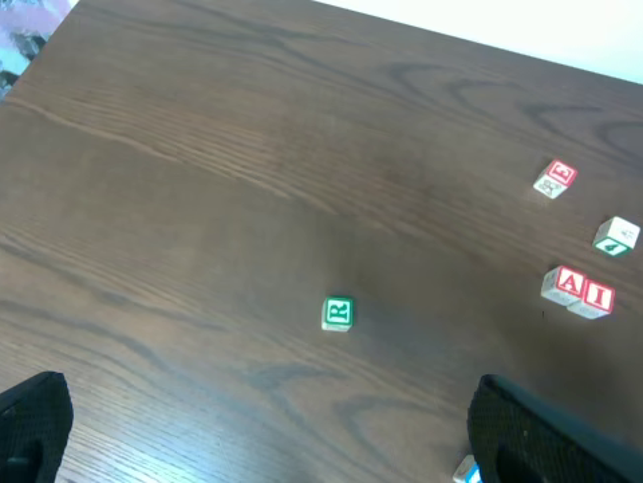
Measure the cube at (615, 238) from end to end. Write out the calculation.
Physical span: about 4.1 cm
Endpoints: (609, 253), (623, 220)
Apparent span = sqrt((623 - 609)^2 + (253 - 220)^2) = 36 px
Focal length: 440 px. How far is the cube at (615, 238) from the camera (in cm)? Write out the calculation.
Distance from the camera = focal length * physical span / apparent span = 440 * 4.1 / 36 = 50.1 cm
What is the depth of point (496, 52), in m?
0.638
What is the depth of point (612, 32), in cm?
57.4
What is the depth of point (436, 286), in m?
0.506
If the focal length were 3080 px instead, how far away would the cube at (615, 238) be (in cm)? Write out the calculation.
Distance from the camera = focal length * physical span / apparent span = 3080 * 4.1 / 36 = 350.8 cm
